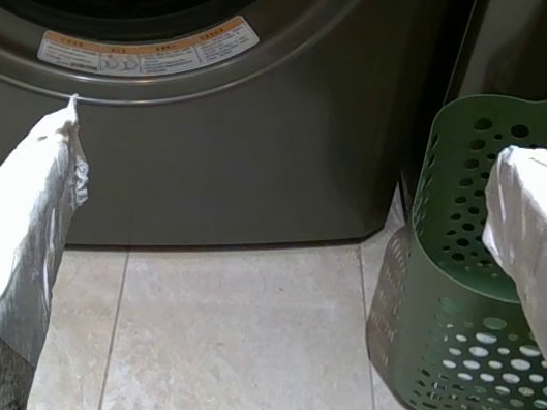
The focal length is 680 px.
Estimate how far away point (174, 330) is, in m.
0.911
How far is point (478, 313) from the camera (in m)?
0.599
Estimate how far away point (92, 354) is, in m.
0.888
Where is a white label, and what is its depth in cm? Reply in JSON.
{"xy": [135, 60], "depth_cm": 76.1}
